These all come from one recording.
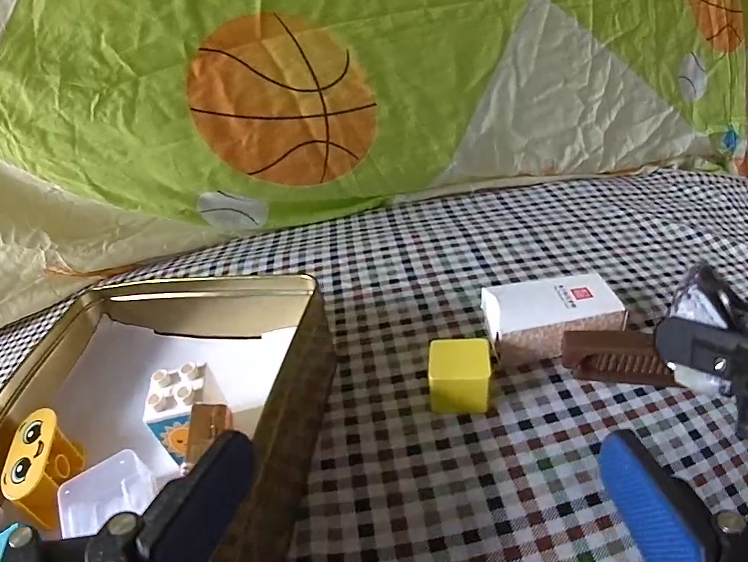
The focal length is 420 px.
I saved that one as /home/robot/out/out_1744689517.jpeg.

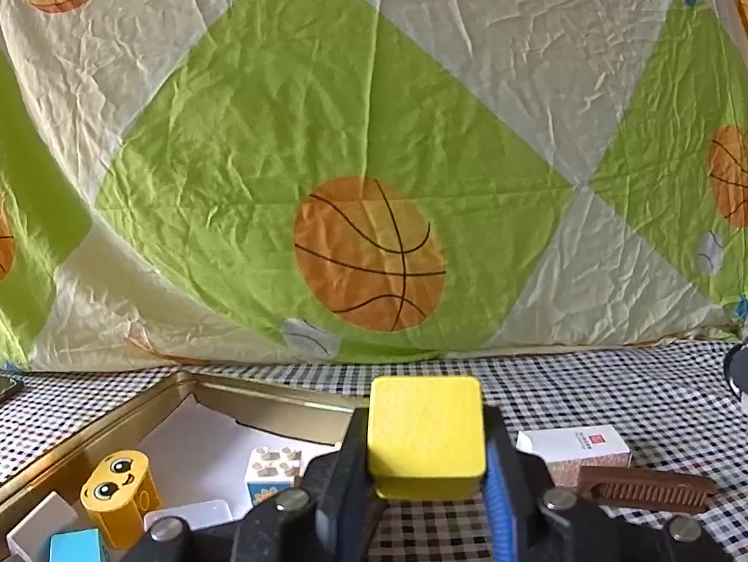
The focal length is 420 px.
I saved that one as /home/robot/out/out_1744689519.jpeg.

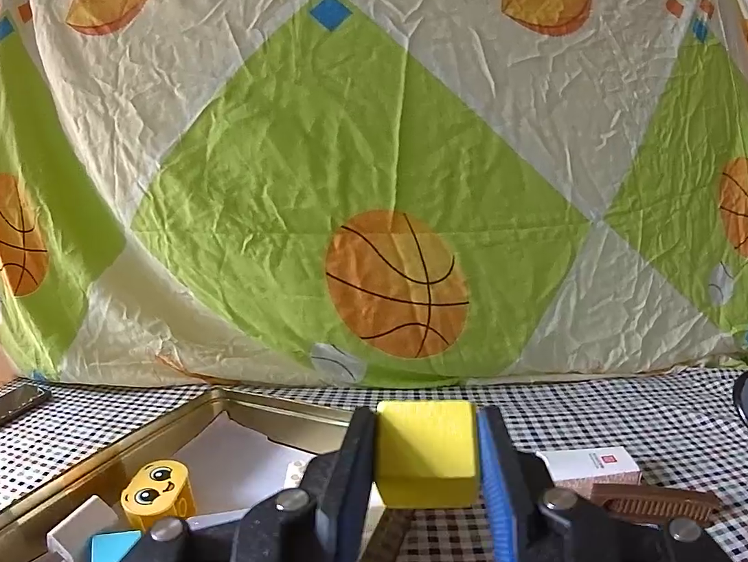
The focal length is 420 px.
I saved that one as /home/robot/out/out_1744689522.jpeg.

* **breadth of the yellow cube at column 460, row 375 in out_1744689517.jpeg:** 31 mm
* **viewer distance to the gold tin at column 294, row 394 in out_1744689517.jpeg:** 171 mm
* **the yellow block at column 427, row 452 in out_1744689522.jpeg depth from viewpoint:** 103 mm
